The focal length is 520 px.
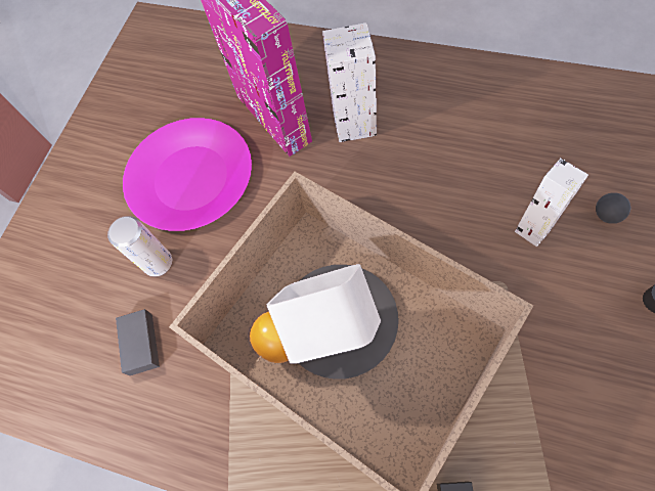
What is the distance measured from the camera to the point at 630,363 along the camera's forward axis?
75.9 centimetres

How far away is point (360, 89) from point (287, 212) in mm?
234

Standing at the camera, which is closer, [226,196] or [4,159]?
[226,196]

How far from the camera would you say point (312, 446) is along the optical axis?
755 millimetres

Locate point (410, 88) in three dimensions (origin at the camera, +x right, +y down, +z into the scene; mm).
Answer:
(162, -305, 1002)

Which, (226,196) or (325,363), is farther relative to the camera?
(226,196)

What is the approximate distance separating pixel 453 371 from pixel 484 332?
0.257ft

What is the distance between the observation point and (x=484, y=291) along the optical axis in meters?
0.723

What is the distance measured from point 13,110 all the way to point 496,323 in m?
1.900

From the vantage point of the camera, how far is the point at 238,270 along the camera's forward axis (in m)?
0.802

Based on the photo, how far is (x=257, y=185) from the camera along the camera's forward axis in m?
0.946

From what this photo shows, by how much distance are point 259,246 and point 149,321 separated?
0.221m

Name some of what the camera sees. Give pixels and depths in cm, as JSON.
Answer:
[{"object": "box", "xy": [551, 201], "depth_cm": 73.0}, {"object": "bin", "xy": [324, 314], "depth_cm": 65.0}]

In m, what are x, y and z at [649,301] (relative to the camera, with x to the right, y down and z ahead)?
(0.484, 0.084, 0.776)

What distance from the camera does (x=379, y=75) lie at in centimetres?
102.3

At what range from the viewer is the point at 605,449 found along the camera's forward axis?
716 millimetres

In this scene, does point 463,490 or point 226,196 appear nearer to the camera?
point 463,490

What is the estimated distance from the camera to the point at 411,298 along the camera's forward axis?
2.716ft
